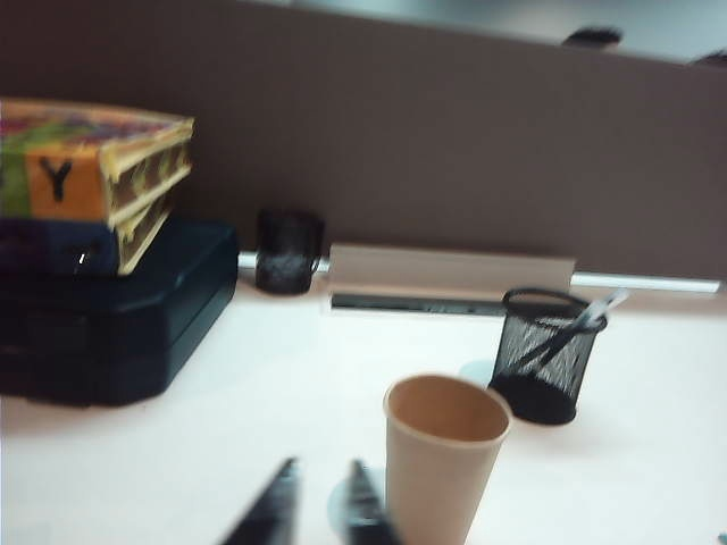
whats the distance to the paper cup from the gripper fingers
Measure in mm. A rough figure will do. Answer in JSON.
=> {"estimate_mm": 198}
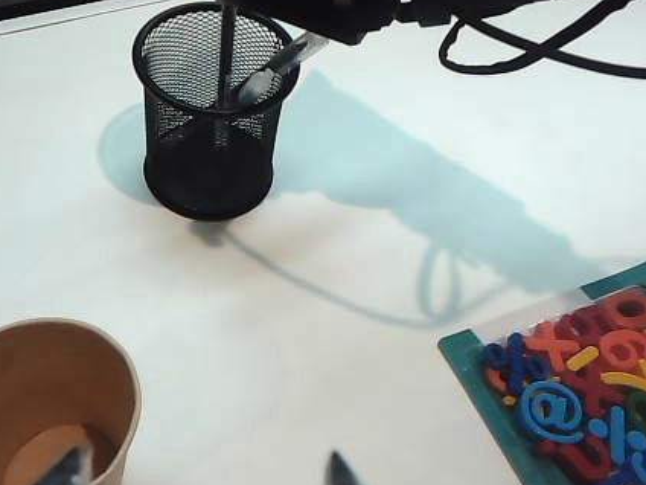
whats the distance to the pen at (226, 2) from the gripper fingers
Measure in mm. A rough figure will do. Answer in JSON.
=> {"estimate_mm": 287}
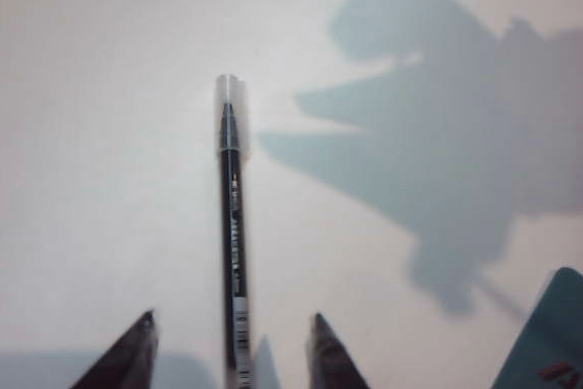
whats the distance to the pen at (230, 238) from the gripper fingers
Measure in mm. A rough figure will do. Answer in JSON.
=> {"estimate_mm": 63}
